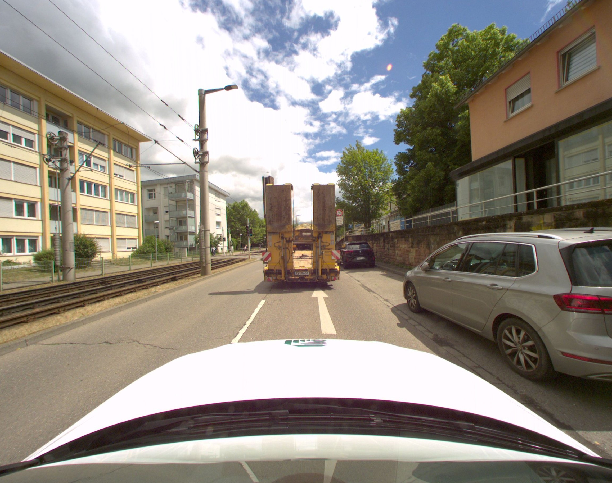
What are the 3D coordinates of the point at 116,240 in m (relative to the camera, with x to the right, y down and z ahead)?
(-19.93, -0.10, 26.59)

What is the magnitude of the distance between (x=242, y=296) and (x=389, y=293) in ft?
14.1

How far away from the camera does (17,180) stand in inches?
720

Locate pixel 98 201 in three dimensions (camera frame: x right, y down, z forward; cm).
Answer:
(-2030, -385, 2466)

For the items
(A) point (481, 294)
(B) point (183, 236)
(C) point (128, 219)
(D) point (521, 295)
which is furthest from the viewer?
(B) point (183, 236)

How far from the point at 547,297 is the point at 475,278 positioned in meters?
0.96

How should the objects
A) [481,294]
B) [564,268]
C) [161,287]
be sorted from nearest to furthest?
1. [564,268]
2. [481,294]
3. [161,287]

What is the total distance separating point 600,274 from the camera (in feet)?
7.99

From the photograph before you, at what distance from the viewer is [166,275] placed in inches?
585

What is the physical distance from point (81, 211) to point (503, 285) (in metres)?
30.4

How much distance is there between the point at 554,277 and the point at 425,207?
15.3 m

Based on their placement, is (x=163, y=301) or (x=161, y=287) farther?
(x=161, y=287)

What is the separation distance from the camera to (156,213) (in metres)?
50.6

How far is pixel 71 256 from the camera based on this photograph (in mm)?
13322

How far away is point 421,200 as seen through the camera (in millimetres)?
15981

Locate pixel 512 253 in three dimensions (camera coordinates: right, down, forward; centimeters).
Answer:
(244, 14, 309)

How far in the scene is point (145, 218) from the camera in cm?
4751

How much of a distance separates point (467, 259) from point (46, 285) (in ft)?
56.8

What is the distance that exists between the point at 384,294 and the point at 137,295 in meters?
7.80

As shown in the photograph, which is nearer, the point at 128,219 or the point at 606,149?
the point at 606,149

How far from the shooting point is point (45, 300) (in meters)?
7.94

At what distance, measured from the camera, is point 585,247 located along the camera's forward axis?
2.53m

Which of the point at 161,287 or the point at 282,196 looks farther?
the point at 161,287
